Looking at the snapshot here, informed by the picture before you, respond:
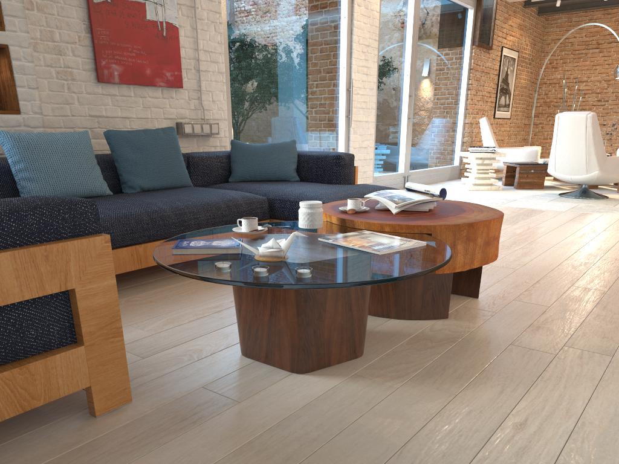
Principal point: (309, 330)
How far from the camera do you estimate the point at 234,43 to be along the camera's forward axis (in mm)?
4679

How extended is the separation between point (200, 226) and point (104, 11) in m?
1.80

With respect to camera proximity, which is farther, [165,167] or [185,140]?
[185,140]

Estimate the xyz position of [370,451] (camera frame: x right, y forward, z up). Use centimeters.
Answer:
(17, 142, -33)

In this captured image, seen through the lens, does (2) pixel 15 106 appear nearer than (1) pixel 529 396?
No

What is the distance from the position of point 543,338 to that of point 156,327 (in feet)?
5.40

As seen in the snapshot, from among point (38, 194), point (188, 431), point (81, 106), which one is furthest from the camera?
point (81, 106)

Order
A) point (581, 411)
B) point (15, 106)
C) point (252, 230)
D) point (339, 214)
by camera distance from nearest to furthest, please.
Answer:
point (581, 411) → point (252, 230) → point (339, 214) → point (15, 106)

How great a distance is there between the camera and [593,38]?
34.5ft

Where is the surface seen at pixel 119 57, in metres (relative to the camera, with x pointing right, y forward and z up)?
(-1.34, 3.72, 1.93)

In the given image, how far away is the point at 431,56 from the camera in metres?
7.55

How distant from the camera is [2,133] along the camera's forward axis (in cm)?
282

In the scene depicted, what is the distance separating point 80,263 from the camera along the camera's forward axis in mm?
1432

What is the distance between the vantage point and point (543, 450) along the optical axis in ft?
4.68

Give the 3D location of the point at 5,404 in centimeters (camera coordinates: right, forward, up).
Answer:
(-78, 135, -19)

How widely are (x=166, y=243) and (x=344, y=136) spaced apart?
4.75 metres

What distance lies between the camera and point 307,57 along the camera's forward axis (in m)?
5.48

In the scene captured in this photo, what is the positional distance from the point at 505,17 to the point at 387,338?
937 cm

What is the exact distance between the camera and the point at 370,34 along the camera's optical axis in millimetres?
6098

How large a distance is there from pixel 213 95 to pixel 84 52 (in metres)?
1.17

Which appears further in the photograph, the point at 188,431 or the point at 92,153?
the point at 92,153

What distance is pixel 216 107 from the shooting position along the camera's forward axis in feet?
14.9

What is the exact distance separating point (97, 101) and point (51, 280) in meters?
2.87
